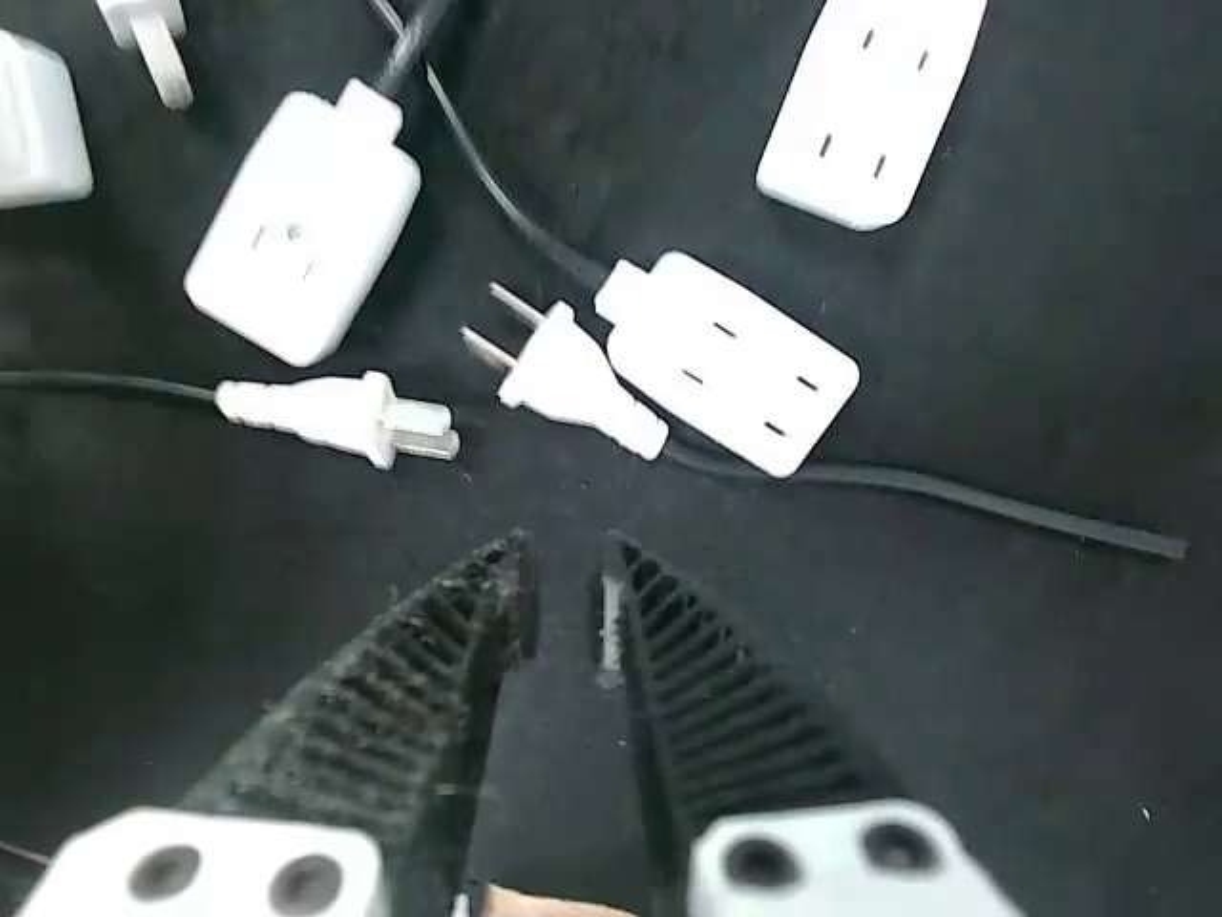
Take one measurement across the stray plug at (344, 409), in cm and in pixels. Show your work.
Actual span ≈ 4.8 cm
Endpoints: (257, 382), (459, 445)
Span in the image = sqrt((459 - 257)^2 + (445 - 382)^2) = 212 px
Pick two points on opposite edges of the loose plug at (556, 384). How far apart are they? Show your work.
Actual span ≈ 2.1 cm
Endpoints: (528, 407), (600, 350)
Span in the image = sqrt((600 - 528)^2 + (407 - 350)^2) = 92 px
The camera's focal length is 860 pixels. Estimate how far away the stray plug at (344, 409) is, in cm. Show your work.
Distance = focal length * actual span / span in the image = 860 * 4.8 / 212 = 19.5 cm
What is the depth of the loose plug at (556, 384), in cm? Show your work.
Distance = focal length * actual span / span in the image = 860 * 2.1 / 92 = 19.6 cm
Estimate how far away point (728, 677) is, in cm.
10.1
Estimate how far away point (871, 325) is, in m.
0.20
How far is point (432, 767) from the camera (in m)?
0.09
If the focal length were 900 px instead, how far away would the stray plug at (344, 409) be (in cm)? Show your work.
Distance = focal length * actual span / span in the image = 900 * 4.8 / 212 = 20.4 cm
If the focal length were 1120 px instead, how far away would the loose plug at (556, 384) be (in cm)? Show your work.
Distance = focal length * actual span / span in the image = 1120 * 2.1 / 92 = 25.6 cm
